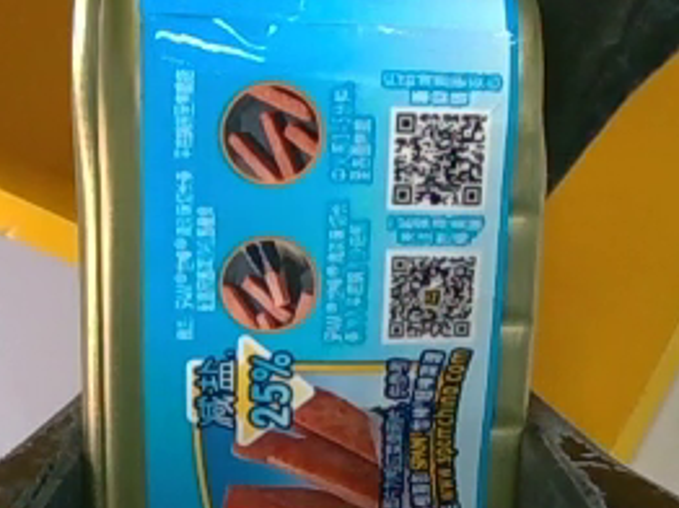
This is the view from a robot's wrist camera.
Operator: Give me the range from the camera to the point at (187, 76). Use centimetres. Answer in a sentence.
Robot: Measured from the camera, the point at (187, 76) is 10.4 centimeters away.
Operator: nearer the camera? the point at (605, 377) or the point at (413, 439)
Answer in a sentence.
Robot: Between the point at (605, 377) and the point at (413, 439), the one closer to the camera is the point at (413, 439).
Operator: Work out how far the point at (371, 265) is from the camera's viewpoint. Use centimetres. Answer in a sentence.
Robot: The distance between the lens and the point at (371, 265) is 10.9 centimeters.
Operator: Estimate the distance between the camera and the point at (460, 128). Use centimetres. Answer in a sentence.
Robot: Measured from the camera, the point at (460, 128) is 10.8 centimeters away.
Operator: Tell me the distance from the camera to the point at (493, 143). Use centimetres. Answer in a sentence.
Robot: The point at (493, 143) appears at a camera distance of 10.9 centimeters.
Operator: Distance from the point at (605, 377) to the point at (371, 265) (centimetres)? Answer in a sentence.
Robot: The point at (605, 377) lies at a distance from the point at (371, 265) of about 36.6 centimeters.
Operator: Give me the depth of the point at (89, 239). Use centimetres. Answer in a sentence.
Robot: The camera sees the point at (89, 239) at a depth of 10.7 centimeters.
